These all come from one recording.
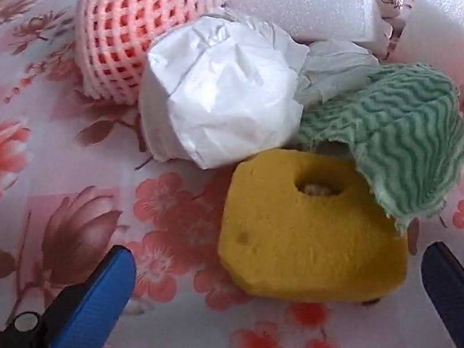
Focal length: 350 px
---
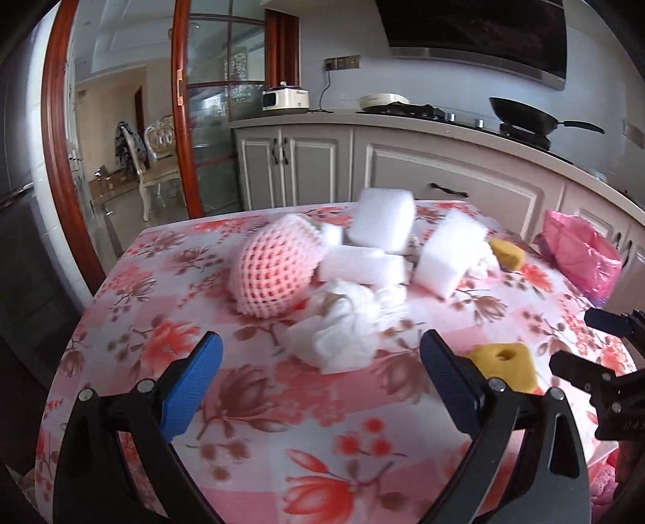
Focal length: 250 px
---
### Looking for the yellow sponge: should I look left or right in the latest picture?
right

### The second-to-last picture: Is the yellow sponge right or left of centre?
right

